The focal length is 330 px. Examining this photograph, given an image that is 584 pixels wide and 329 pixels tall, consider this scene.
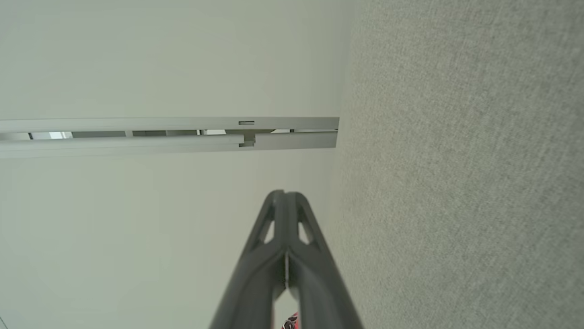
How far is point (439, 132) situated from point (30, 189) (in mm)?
733

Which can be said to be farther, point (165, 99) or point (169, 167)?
point (169, 167)

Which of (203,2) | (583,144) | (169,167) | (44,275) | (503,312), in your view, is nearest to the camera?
(583,144)

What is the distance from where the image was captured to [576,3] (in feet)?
0.43

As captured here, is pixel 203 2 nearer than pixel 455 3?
No

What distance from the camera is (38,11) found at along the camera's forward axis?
1.652 feet

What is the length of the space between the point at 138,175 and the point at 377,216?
503 millimetres

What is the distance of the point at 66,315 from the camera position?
770mm

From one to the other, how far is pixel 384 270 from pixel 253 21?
0.47m

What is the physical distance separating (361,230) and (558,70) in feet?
0.83

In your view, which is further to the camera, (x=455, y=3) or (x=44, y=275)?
(x=44, y=275)

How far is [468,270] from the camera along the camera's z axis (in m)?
0.19

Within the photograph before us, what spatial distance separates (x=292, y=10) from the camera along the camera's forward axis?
0.59 m

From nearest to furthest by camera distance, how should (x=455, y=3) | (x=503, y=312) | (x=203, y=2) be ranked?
(x=503, y=312)
(x=455, y=3)
(x=203, y=2)

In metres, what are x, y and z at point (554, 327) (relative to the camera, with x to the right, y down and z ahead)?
(0.111, 0.069, 0.140)

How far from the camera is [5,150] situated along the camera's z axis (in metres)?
0.58

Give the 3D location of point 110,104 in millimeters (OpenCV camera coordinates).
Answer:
(-328, -108, 582)

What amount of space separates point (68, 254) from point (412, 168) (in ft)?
2.48

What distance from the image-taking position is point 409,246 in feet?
0.84

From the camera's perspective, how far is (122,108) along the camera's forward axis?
586 mm

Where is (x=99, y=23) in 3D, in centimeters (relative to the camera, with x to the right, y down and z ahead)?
(-31.6, -23.2, 52.9)

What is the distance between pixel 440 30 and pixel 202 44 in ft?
1.48

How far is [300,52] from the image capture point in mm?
628
